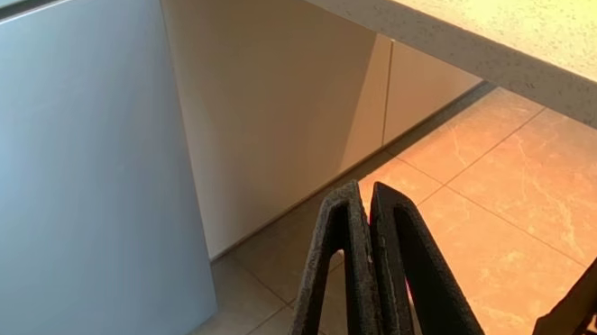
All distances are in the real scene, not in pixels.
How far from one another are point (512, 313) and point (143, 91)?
918 mm

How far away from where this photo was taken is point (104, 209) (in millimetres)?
928

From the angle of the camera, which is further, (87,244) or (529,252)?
(529,252)

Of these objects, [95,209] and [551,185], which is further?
[551,185]

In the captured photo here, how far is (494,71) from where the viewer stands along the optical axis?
0.534 meters

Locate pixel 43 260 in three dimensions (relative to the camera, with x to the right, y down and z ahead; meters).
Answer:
(-0.391, 0.144, 0.890)

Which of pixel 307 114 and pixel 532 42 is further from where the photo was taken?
pixel 307 114

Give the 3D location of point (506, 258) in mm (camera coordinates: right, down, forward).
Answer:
(509, 224, 1386)

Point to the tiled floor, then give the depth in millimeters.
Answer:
(461,192), 1575 millimeters

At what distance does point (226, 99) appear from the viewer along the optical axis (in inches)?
43.79

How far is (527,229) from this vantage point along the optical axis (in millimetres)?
1457

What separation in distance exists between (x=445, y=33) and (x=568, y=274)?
3.304 ft

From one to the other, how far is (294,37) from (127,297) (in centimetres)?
59.1

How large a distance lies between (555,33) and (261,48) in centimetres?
67.0

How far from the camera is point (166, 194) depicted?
100.9 centimetres

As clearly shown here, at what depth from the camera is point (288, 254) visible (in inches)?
56.20

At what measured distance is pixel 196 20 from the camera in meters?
0.991

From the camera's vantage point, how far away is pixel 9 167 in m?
0.788
